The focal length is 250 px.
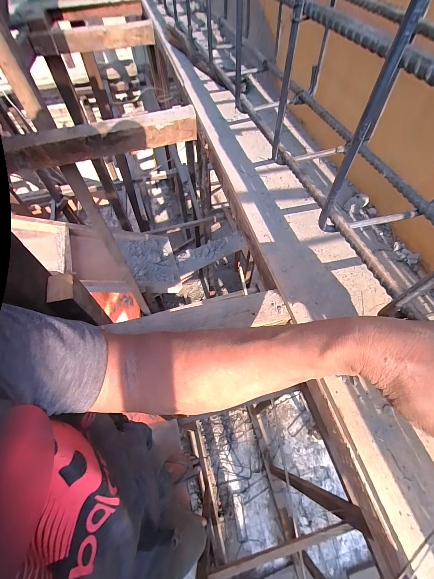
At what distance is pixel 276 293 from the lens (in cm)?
36.1

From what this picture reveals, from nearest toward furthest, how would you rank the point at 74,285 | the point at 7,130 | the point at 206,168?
the point at 74,285 → the point at 7,130 → the point at 206,168

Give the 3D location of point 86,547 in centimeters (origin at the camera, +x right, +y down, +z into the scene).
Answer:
(-13.5, 26.6, 26.1)

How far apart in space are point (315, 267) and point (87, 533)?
1.349 feet

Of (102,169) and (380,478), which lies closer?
(380,478)

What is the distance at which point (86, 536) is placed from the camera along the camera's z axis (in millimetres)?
264

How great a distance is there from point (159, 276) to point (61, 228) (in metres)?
0.57

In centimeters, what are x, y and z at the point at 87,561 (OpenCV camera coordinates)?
(-13.2, 27.9, 25.9)

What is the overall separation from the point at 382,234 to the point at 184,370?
0.36m

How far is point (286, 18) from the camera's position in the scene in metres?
0.46

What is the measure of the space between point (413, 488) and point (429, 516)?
0.067 feet

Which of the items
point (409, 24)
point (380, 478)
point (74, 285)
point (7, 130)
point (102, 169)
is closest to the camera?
point (409, 24)

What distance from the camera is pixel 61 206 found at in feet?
7.36

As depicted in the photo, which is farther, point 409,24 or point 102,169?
point 102,169

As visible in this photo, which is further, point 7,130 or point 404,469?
point 7,130

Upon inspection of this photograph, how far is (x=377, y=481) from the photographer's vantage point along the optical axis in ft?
0.80

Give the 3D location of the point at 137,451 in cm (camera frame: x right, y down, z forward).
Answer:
(-13.8, 28.3, 44.4)

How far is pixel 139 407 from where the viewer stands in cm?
26.8

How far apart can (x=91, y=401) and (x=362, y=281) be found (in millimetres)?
360

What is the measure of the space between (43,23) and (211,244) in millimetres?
1235

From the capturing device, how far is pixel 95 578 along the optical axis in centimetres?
26.6

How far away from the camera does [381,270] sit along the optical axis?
24.2cm

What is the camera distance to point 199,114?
60.7 cm
